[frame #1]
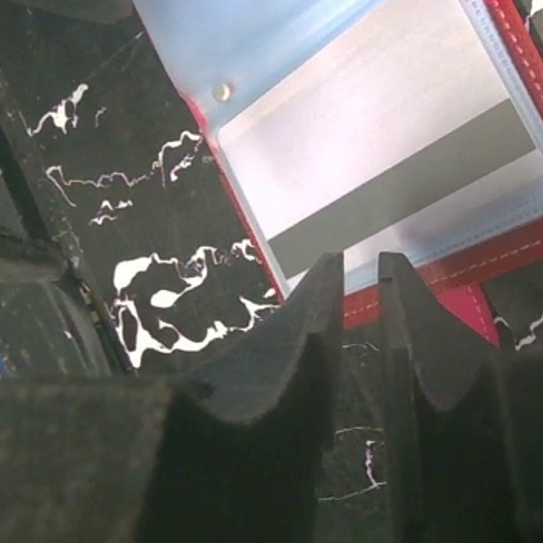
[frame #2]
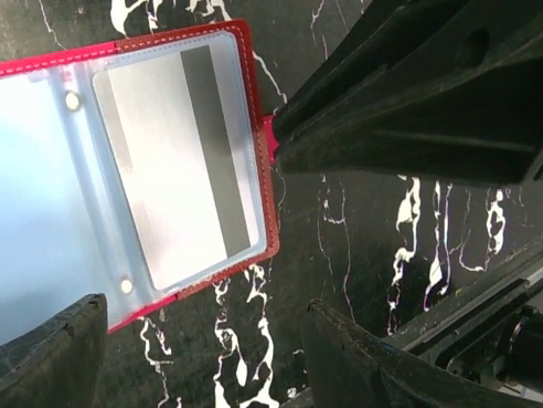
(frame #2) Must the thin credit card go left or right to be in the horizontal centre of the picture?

right

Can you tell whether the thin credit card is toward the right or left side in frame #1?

right

